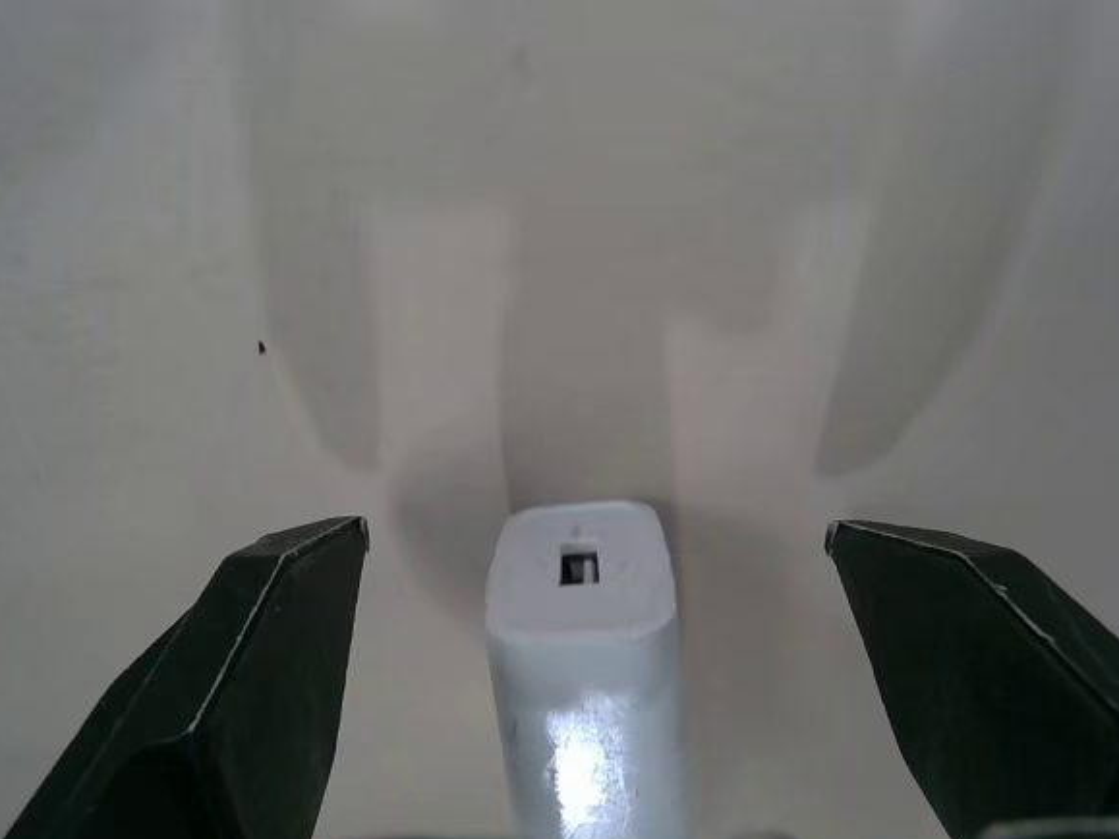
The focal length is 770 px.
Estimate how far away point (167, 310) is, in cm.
11.0
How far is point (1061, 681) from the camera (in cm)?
6.3
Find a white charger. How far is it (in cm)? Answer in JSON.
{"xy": [584, 658], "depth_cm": 8.9}
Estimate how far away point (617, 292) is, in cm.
10.4
